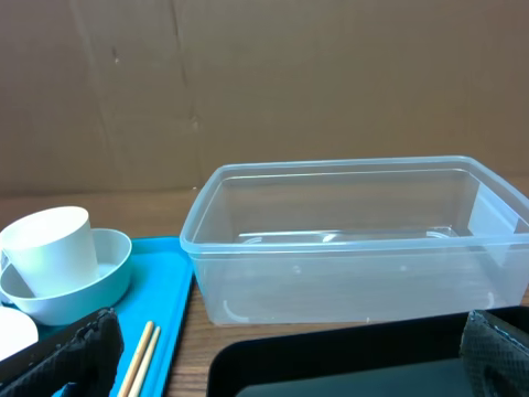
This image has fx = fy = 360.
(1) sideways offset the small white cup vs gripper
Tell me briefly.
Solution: Should be 9.4 in left.
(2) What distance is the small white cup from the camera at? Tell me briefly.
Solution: About 13.7 in from the camera.
